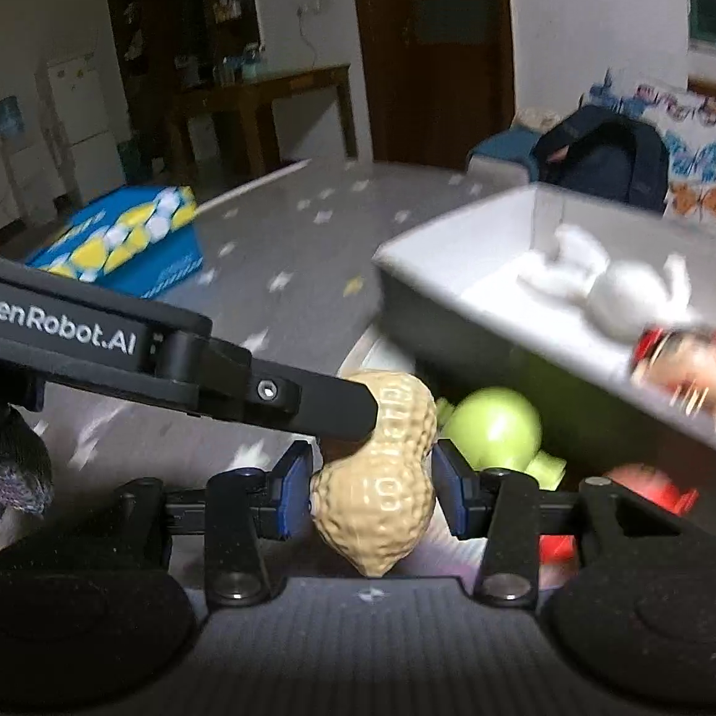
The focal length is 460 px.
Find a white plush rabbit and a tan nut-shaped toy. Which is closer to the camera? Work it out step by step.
White plush rabbit: pixel (623, 295), depth ≈ 28.3 cm
Tan nut-shaped toy: pixel (372, 499), depth ≈ 12.4 cm
Depths: 12.4 < 28.3
Answer: tan nut-shaped toy
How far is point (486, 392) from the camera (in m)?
0.23
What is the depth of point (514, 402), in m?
0.21
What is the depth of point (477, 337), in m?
0.26
